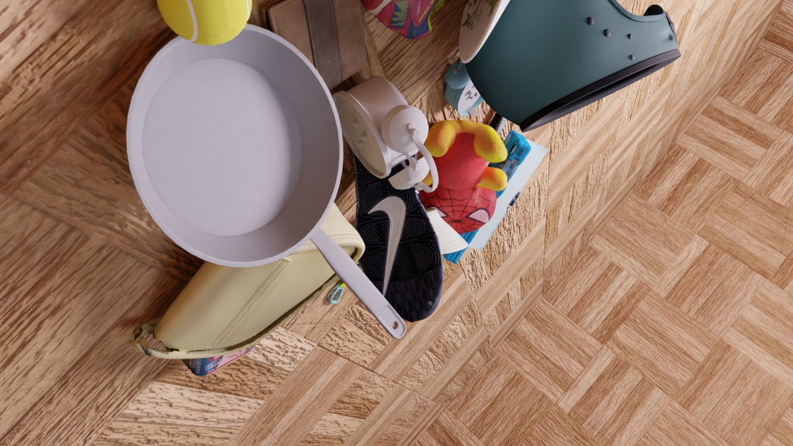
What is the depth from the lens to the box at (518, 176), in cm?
103.5
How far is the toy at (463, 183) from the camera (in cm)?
89.1
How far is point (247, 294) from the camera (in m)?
0.582
